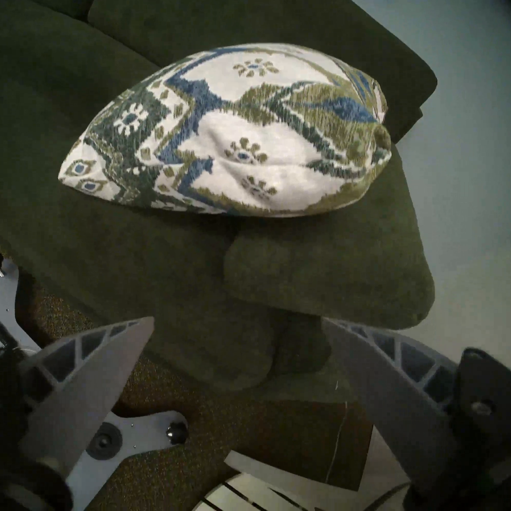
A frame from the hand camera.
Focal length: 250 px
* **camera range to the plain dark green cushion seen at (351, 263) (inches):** 11.8
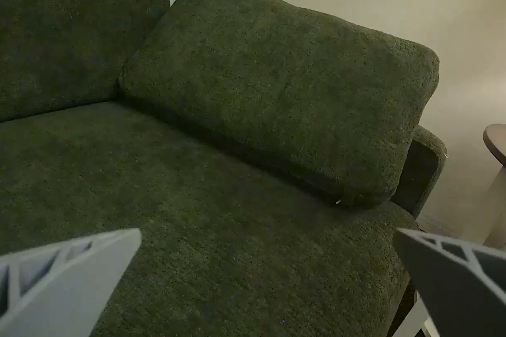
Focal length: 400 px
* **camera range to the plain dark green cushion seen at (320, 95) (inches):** 22.1
